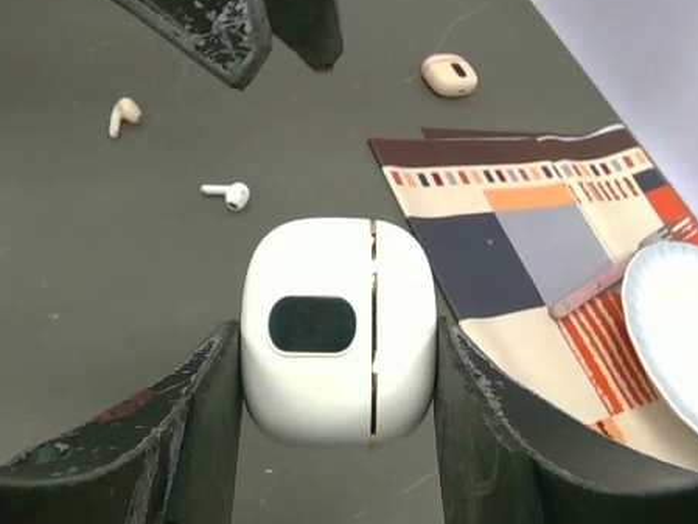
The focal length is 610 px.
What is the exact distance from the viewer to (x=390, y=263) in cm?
13.7

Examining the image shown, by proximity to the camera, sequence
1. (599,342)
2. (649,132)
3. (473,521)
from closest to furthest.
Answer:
(473,521) → (599,342) → (649,132)

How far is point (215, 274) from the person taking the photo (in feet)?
1.25

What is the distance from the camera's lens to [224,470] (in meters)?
0.12

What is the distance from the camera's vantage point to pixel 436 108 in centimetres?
56.6

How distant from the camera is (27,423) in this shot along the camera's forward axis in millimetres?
296

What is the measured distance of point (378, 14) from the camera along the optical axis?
62.7 centimetres

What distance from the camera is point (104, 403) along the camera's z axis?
0.31 m

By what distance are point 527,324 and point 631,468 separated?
39.4 centimetres

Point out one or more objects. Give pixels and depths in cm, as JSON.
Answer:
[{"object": "beige case", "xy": [451, 73], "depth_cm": 56.9}, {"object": "beige earbud", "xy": [123, 114], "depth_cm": 42.0}, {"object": "white case", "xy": [336, 328], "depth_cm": 13.0}, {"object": "white earbud", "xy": [230, 196], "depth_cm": 41.0}]

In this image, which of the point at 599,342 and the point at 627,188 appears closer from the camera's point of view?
the point at 599,342

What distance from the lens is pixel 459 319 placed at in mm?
425

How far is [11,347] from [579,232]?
17.33 inches

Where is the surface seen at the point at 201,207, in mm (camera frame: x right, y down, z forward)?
(-98, -36, 407)

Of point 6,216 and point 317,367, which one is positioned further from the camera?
point 6,216

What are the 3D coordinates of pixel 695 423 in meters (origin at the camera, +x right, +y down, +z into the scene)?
(0.229, 0.107, 0.396)

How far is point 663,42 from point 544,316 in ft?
1.34
